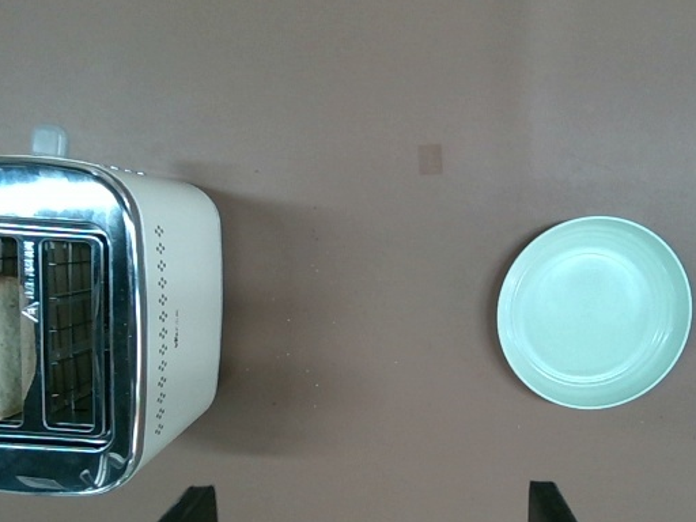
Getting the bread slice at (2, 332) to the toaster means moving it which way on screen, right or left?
right
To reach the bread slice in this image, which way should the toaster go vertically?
down
